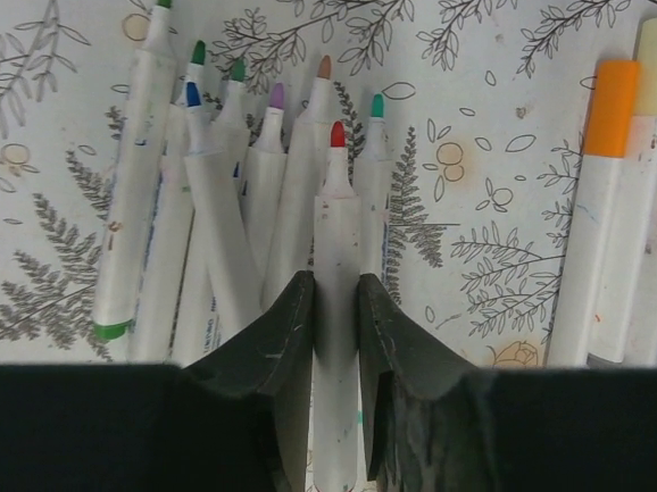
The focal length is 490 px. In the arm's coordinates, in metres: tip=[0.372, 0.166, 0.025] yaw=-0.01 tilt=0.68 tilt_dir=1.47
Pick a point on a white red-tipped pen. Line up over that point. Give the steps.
White red-tipped pen: pixel (337, 219)
Spot straight below the gripper: (337, 285)
Error right in the image ≈ 0.000 m
Error up in the image ≈ 0.022 m
Image right, in the arm's axes = (cos(yaw), sin(yaw)) = (cos(-0.01), sin(-0.01)) = (1.000, -0.010)
Image up, in the arm's axes = (-sin(yaw), cos(yaw)) = (0.010, 1.000)
Move = error right * image right + error up * image up = 0.000 * (1.000, -0.010) + 0.022 * (0.010, 1.000) = (0.000, 0.022) m
Target = tip + move = (0.372, 0.166) + (0.000, 0.022) = (0.372, 0.188) m
Distance to move = sqrt(0.000^2 + 0.022^2) = 0.022 m
Already lined up (within 0.02 m)? 0.022 >= 0.02, so no
